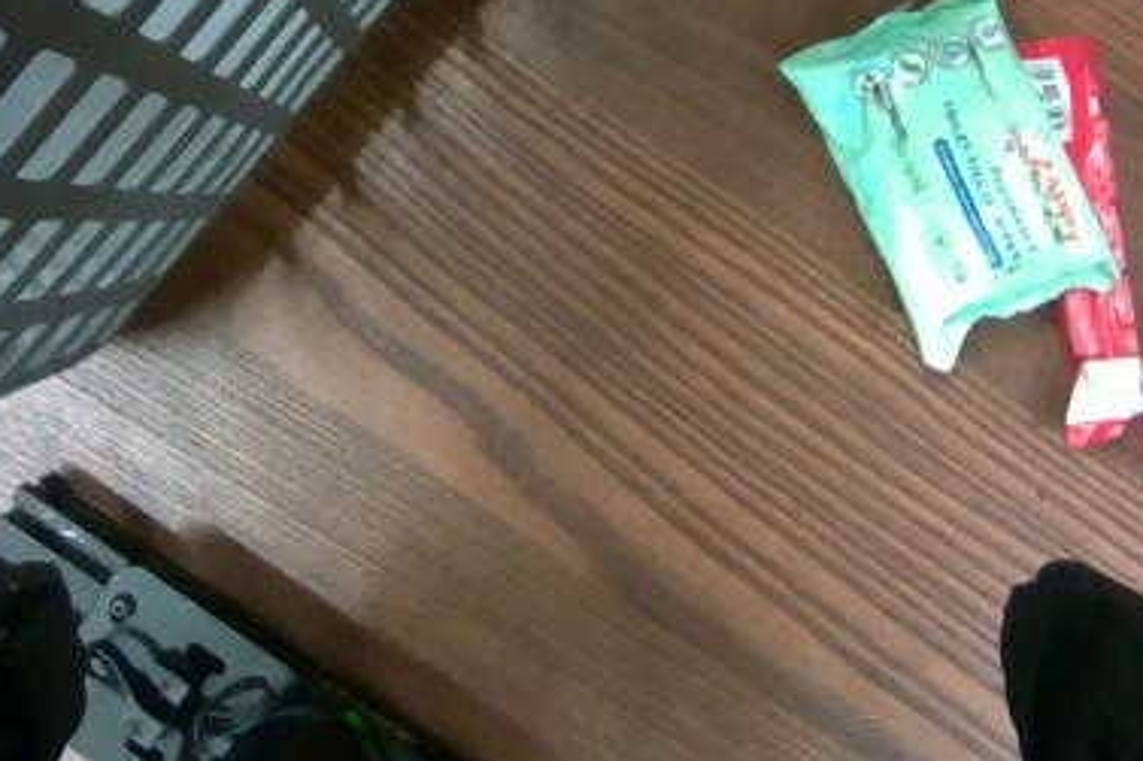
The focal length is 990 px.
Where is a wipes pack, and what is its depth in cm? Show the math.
Location: (914, 89)
Opposite edges: (888, 17), (1028, 306)
Apparent size = √((1028 - 888)² + (306 - 17)²) = 321 px
Physical size ≈ 11.4 cm
Depth = focal length · physical size / apparent size = 990 · 11.4 / 321 = 35.2 cm
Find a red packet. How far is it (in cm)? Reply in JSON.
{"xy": [1062, 59], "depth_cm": 36.7}
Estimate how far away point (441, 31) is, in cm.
37.8
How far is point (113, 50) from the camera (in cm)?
18.1
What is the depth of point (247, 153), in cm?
30.9
